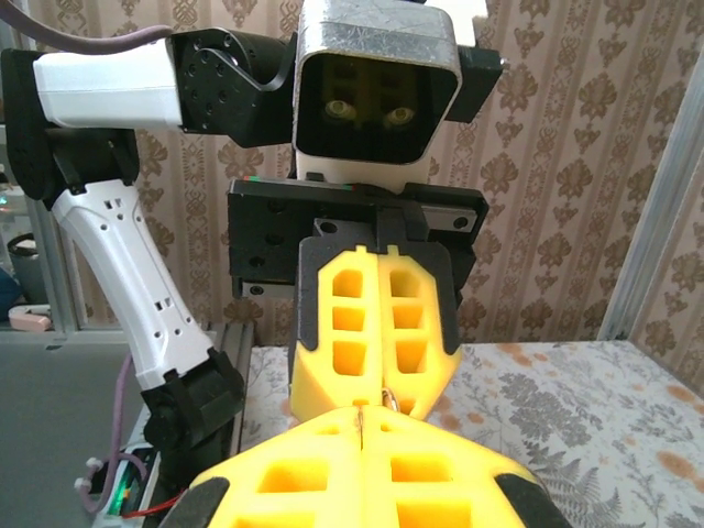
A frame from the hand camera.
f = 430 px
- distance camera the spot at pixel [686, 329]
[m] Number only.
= 0.747
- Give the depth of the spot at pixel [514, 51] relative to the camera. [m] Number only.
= 0.645
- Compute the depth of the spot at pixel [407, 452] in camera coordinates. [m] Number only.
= 0.070
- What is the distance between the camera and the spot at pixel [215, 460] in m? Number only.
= 0.434
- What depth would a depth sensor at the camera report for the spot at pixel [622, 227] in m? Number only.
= 0.799
